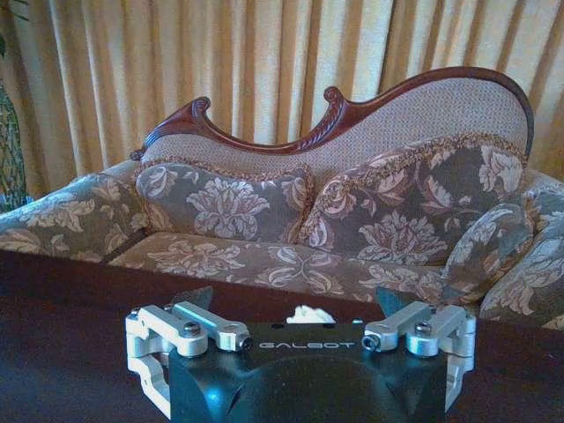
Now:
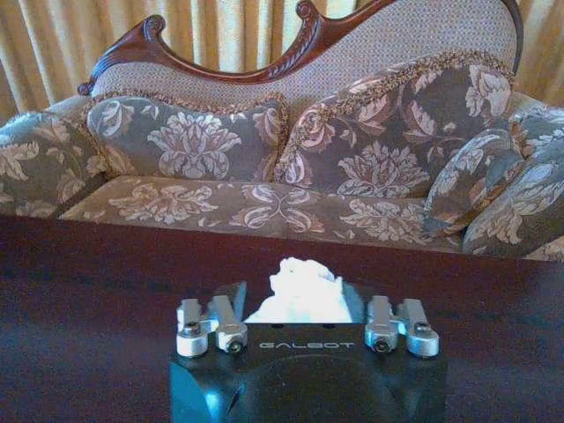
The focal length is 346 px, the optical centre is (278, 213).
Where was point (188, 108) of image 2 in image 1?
[224, 175]
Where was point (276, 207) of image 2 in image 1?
[299, 268]
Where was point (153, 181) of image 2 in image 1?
[188, 239]
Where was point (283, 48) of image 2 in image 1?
[311, 125]
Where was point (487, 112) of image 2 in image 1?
[501, 188]
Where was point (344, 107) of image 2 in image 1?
[364, 178]
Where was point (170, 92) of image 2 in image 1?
[209, 160]
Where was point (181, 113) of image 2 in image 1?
[217, 179]
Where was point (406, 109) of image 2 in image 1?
[423, 183]
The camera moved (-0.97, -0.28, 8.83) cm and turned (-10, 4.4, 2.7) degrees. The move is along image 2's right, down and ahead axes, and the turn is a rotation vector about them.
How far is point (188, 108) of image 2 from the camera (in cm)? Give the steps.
Match in image 1: (224, 175)
Lens distortion: small
Corrected for the turn = (224, 175) rotated by (10, -4.4, -2.7) degrees = (191, 114)
Shift in y = 114 − 108 = 6 px, too small to triangulate
Depth ≈ 122.1 cm
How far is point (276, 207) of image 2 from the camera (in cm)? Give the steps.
Match in image 1: (299, 268)
Lens distortion: small
Corrected for the turn = (299, 268) rotated by (10, -4.4, -2.7) degrees = (273, 207)
Shift in x = 273 − 276 = -3 px, too small to triangulate
Depth ≈ 109.5 cm
